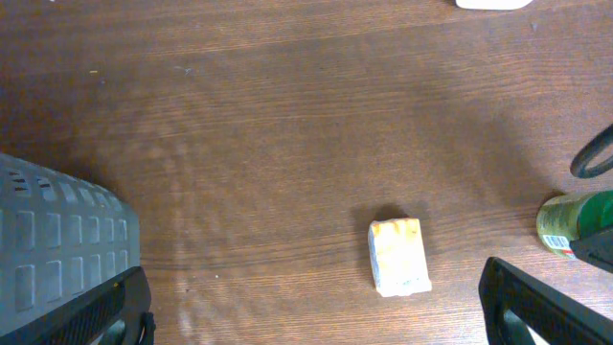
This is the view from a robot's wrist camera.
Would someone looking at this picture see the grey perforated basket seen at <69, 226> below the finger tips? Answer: No.
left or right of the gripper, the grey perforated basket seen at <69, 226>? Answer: That's left.
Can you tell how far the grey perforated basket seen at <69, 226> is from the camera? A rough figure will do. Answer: The camera is 24 cm from the grey perforated basket seen at <69, 226>.
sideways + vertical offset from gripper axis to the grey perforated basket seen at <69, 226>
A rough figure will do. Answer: The sideways and vertical offset from the gripper's axis to the grey perforated basket seen at <69, 226> is 19 cm left and 7 cm down.
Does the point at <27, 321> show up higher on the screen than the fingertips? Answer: No.
